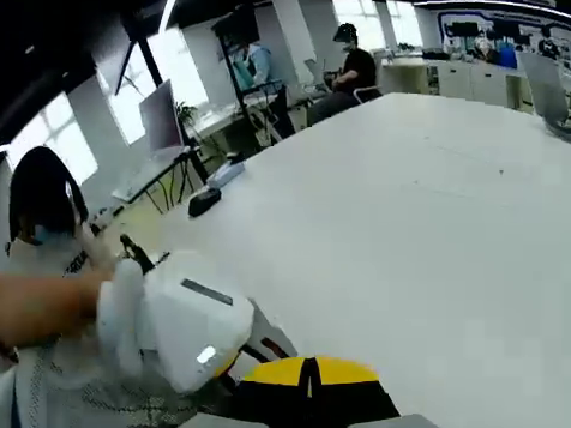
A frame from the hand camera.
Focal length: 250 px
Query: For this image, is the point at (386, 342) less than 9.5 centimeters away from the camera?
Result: No.
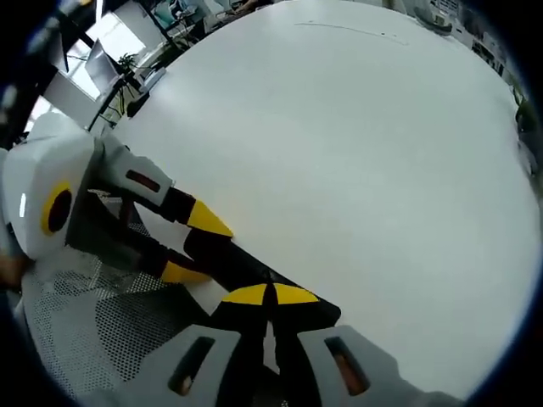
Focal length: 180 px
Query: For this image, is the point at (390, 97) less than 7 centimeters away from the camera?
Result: No.
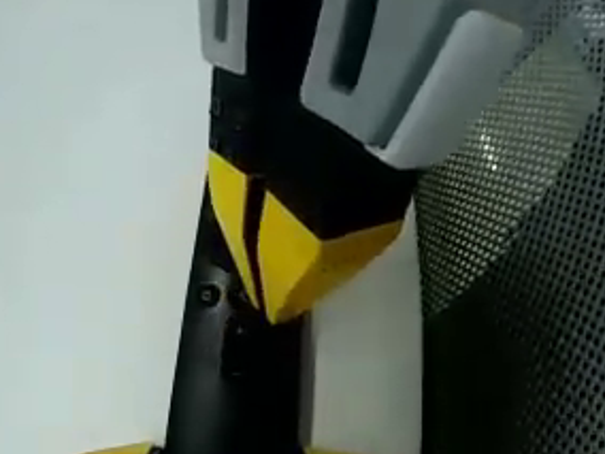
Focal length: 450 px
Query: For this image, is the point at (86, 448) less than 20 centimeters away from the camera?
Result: Yes.
